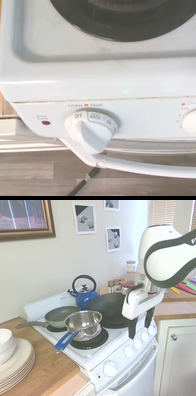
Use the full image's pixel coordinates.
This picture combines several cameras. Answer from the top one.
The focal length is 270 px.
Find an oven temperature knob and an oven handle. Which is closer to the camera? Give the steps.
Oven temperature knob: at (90, 130), depth ≈ 29.1 cm
Oven handle: at (183, 169), depth ≈ 38.8 cm
Depths: 29.1 < 38.8
Closer to the camera: oven temperature knob
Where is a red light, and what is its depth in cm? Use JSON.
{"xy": [45, 122], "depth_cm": 31.8}
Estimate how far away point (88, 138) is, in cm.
29.0
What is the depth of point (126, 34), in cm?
26.8
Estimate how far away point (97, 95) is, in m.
0.274
